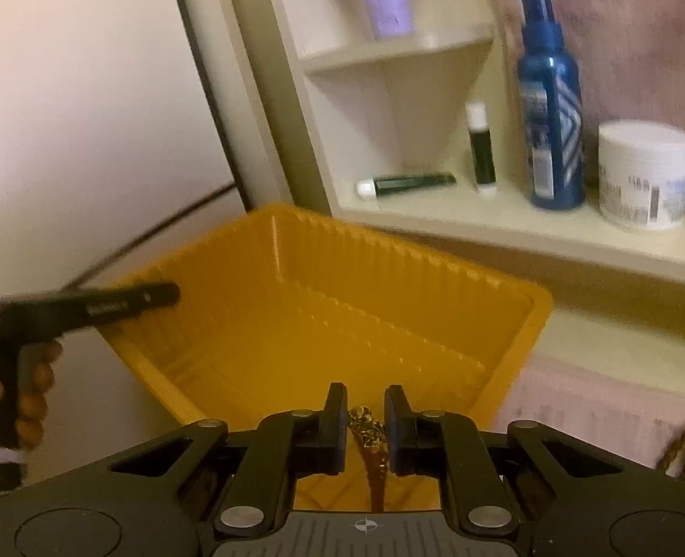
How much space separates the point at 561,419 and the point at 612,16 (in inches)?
10.52

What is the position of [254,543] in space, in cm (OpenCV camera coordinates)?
(-1.3, 3.7, 4.9)

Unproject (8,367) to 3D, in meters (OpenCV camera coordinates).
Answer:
(-0.193, 0.048, 0.181)

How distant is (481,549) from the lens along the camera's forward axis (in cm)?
4.7

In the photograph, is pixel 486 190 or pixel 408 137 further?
pixel 408 137

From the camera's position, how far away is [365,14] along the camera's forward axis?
0.323 meters

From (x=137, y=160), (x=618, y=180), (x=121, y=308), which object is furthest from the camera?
(x=137, y=160)

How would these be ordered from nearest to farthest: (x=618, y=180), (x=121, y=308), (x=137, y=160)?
(x=618, y=180), (x=121, y=308), (x=137, y=160)

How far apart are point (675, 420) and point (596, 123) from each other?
0.675 feet

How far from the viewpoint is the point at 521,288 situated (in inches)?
10.22

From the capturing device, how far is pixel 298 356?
32.9 cm

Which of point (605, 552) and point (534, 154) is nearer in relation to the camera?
point (605, 552)

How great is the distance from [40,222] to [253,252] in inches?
9.57

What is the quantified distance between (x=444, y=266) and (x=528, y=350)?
94 mm

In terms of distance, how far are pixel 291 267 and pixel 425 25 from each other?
246mm

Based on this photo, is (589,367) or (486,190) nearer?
(589,367)

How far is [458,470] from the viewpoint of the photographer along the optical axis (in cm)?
6.7

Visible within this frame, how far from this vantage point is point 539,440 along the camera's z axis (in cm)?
7.4

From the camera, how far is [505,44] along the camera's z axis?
0.272 metres

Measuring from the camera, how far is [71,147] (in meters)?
0.367

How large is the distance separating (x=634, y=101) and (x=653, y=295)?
16.8 cm

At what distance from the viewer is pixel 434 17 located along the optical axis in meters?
0.291

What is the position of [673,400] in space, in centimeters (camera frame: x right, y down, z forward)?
(21.9, 8.0, 20.7)
